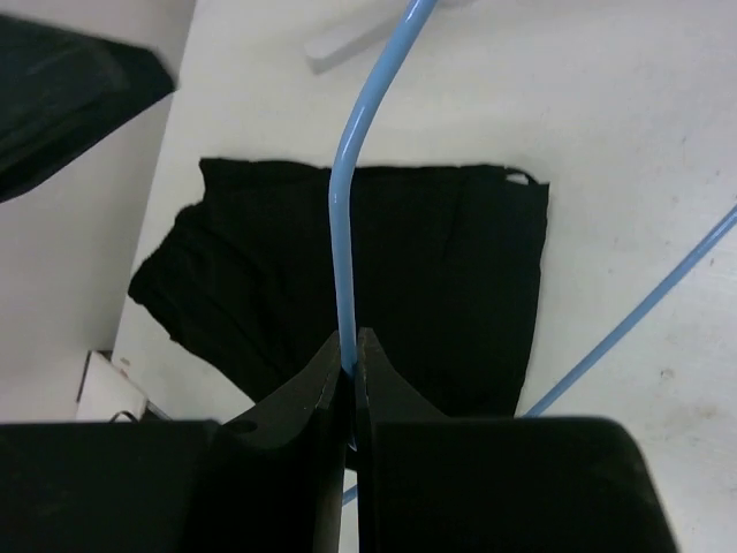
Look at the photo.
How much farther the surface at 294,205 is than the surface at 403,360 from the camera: 9.3 centimetres.
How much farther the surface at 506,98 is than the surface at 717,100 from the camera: 8.7 centimetres.
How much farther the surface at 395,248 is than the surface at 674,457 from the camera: 9.8 centimetres.
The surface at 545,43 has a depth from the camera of 36.9 centimetres.
